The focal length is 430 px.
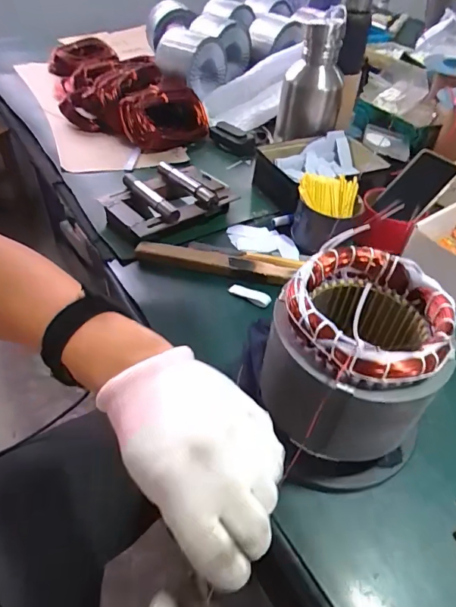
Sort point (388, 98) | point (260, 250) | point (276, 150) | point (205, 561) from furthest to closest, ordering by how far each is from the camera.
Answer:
point (388, 98) → point (276, 150) → point (260, 250) → point (205, 561)

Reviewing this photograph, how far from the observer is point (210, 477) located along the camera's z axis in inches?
8.82

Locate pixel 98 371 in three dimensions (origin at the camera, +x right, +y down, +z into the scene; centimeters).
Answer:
(-8.7, 4.6, 28.9)

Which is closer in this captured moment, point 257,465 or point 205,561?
point 205,561

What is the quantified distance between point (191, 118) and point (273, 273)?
501mm

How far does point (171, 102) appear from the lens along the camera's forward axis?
0.916 meters

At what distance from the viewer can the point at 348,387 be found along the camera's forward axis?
331mm

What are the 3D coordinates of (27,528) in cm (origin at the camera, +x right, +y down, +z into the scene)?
(-23.2, 26.1, 49.7)

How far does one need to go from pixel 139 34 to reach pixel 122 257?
108.0 centimetres

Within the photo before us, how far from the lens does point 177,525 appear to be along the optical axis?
0.221 meters

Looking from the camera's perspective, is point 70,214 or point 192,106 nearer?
point 70,214

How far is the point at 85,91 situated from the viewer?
0.938 meters

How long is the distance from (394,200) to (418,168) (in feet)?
0.220

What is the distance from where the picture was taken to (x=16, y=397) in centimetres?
132.0

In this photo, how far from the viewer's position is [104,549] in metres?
0.494

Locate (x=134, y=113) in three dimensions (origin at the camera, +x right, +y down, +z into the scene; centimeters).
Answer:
(-19.1, -38.8, 87.6)

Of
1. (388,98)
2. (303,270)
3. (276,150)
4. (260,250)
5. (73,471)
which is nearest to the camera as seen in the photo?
(303,270)

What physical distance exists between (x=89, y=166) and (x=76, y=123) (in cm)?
13.7

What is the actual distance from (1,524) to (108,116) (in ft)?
2.595

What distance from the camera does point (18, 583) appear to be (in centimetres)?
44.8

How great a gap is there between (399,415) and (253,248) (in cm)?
36.5

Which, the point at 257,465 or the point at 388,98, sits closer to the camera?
the point at 257,465

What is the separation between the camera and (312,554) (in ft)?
1.403
